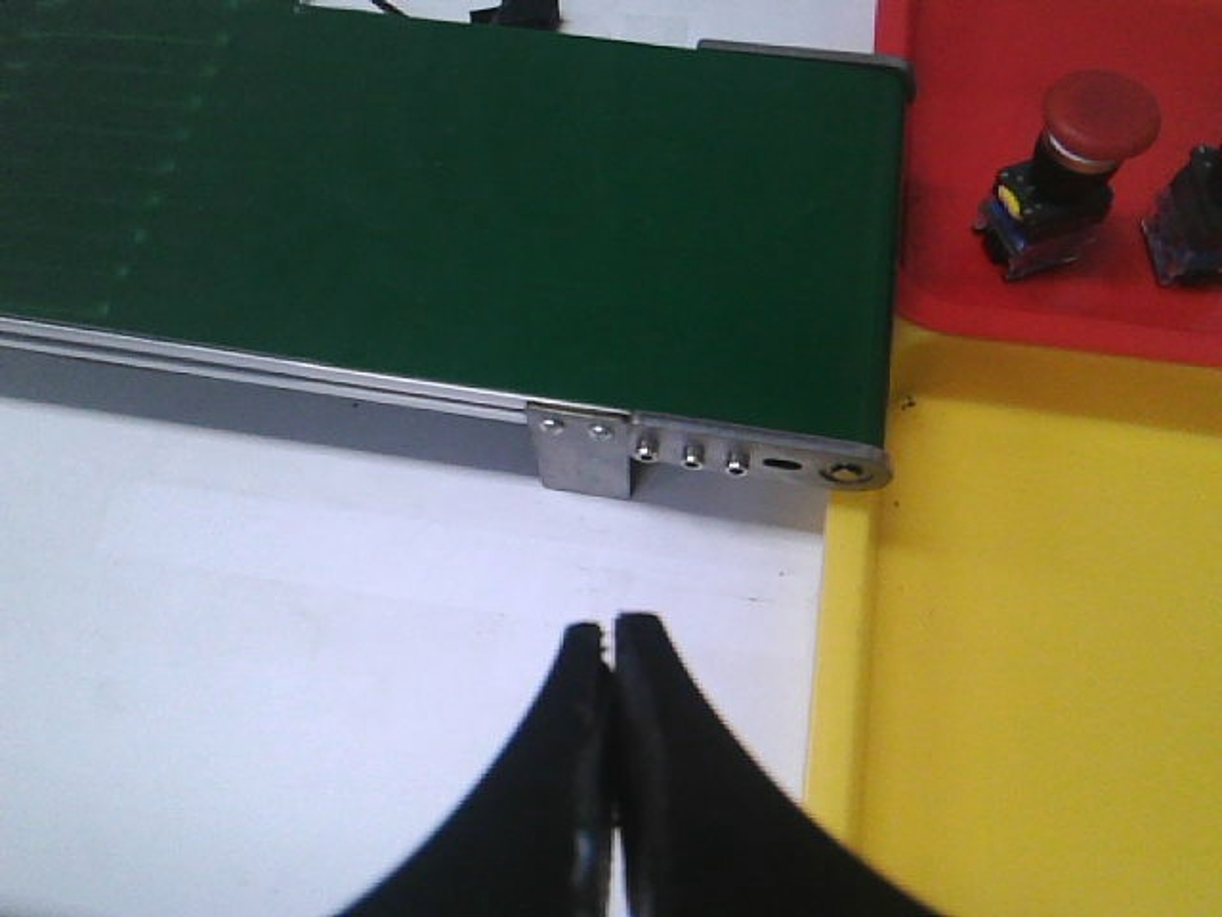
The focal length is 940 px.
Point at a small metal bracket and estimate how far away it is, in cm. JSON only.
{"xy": [579, 444], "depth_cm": 30.6}
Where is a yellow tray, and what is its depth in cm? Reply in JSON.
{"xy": [1016, 749], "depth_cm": 30.6}
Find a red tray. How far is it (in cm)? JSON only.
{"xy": [986, 58], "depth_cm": 42.6}
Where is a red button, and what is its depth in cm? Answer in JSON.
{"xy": [1100, 113], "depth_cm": 31.3}
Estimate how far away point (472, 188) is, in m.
0.321
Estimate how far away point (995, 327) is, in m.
0.334
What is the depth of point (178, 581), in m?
0.342
